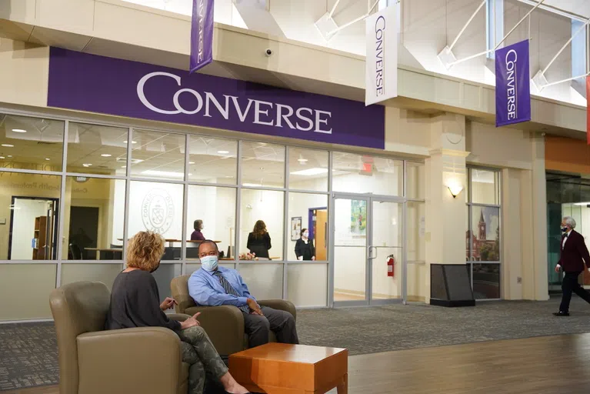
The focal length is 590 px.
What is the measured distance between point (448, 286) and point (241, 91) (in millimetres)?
5473

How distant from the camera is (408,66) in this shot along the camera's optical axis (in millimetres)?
10553

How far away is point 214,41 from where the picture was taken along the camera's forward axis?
28.4 ft

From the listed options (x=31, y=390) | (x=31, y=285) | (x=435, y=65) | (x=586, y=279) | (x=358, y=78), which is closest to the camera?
(x=31, y=390)

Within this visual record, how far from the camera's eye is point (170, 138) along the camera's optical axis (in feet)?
31.0

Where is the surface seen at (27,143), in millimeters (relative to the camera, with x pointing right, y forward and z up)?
(-3680, 8174, 735)

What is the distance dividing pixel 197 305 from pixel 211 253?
17.9 inches

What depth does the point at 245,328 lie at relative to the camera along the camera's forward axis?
16.0 feet

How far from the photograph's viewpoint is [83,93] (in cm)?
826

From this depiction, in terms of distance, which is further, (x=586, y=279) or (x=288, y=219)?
(x=586, y=279)

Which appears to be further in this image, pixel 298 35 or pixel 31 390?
pixel 298 35

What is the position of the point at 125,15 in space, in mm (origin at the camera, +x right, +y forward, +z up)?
(-2272, 7982, 2432)

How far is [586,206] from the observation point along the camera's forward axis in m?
15.4

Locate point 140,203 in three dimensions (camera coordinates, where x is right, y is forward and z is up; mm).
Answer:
(-2353, 9048, -100)

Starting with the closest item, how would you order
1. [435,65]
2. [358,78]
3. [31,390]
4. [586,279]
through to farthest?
1. [31,390]
2. [358,78]
3. [435,65]
4. [586,279]

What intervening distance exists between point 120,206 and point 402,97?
5.20 m

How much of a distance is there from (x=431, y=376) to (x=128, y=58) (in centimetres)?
615

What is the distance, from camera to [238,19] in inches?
382

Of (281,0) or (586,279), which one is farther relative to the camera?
(586,279)

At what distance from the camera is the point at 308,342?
680cm

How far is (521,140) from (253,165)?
6669 millimetres

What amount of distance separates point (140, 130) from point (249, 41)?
2.15m

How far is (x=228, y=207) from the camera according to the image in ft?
32.4
